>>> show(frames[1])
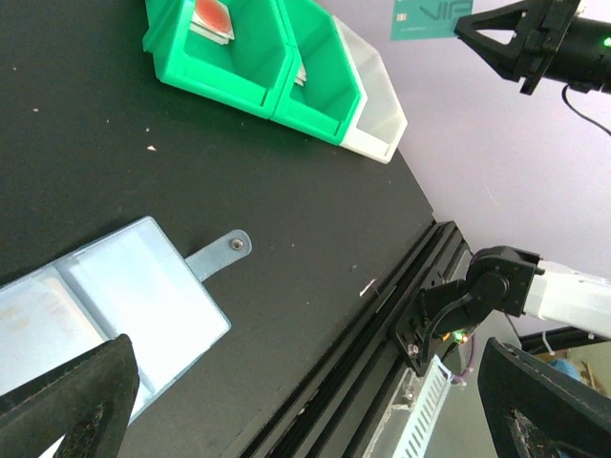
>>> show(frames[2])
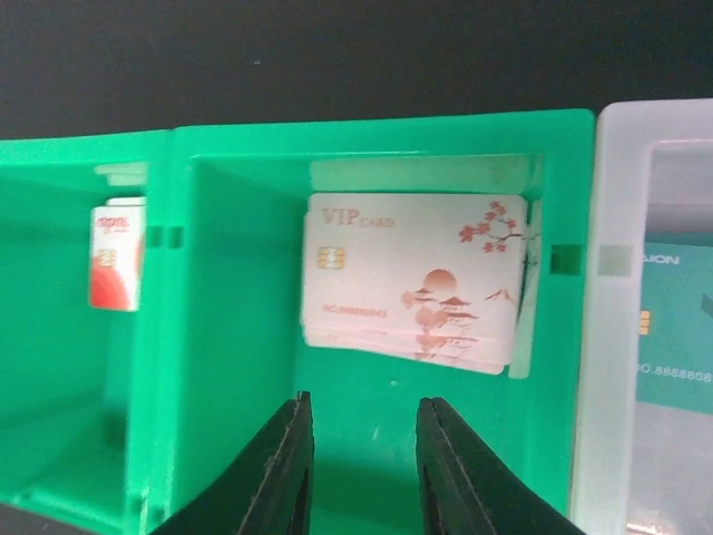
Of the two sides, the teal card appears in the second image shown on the right.
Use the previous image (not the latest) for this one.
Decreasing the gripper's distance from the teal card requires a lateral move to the right.
